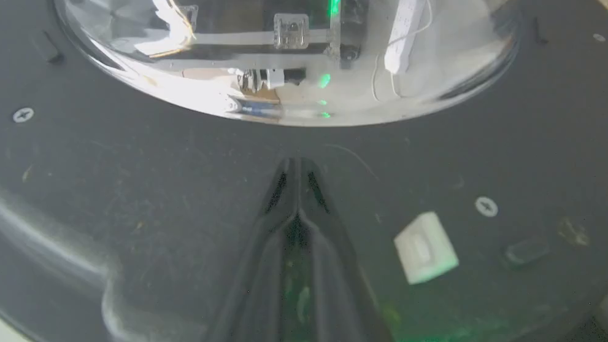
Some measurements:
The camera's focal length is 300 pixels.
which is nearer, point <453, 104> or point <86, 93>
a. point <86, 93>
b. point <453, 104>
a
which is nearer, point <498, 78> or point <159, 135>
a. point <159, 135>
b. point <498, 78>
a
Could you estimate how far point <267, 142> is from the camera?
a. 9.7 inches
b. 1.5 inches
c. 5.2 inches
d. 2.8 inches
c
Given 2.8 inches, is point <598, 146> nearer the camera than that?
a. No
b. Yes
a
Range to point <473, 126>?
a. 25.8 inches
b. 12.4 inches
c. 5.9 inches
d. 53.9 inches
c
